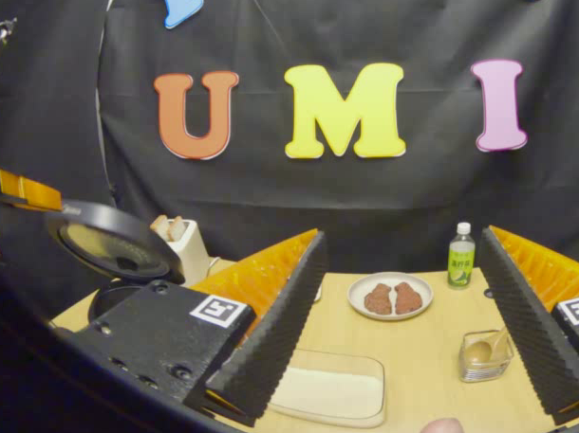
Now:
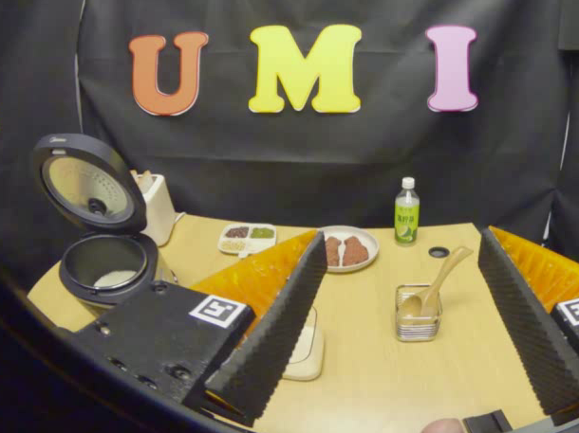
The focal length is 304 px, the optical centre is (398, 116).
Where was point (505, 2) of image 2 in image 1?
[547, 31]
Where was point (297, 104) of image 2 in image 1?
[338, 149]
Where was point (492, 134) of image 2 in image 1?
[540, 169]
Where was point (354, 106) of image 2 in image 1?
[399, 150]
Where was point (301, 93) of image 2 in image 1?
[342, 137]
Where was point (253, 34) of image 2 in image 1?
[288, 74]
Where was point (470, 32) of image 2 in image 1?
[516, 66]
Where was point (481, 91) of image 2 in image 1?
[530, 127]
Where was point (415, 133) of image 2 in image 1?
[464, 175]
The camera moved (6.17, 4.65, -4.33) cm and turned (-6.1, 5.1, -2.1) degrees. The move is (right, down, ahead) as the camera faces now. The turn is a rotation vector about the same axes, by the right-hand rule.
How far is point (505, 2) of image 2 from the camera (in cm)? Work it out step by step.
Same point in image 1: (547, 31)
Lens distortion: too large to triangulate
Depth by eye ≈ 94.4 cm
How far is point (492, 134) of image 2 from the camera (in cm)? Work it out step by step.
Same point in image 1: (540, 169)
Lens distortion: too large to triangulate
Depth by eye ≈ 99.8 cm
